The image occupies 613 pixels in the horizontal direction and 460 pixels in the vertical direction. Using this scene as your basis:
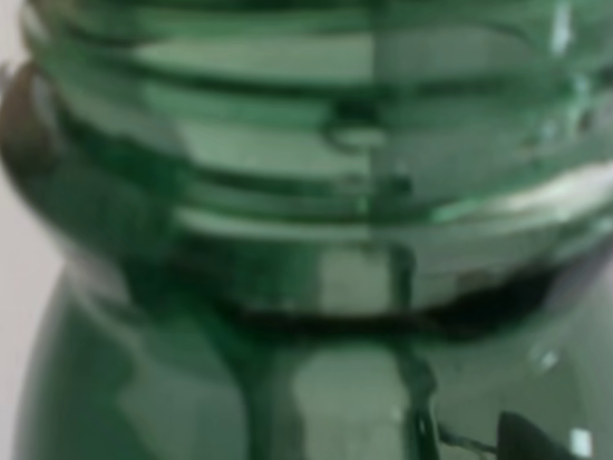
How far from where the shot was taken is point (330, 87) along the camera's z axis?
11.23 inches

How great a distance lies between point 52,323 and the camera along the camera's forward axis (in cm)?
23.7

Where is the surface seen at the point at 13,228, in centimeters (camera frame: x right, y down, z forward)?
(-9.9, 0.0, 23.2)

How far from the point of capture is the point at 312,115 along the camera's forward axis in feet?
0.93

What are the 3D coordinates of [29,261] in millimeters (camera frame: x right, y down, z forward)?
(-97, 11, 239)

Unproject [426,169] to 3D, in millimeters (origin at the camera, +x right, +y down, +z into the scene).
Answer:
(50, -25, 283)

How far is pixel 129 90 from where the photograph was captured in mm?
265

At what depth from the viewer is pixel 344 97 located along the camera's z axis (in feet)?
0.94

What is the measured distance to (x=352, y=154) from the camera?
11.00 inches

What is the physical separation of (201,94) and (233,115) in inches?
0.60

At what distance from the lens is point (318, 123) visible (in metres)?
0.28

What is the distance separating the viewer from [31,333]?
24.1 centimetres

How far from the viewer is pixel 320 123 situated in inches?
11.12
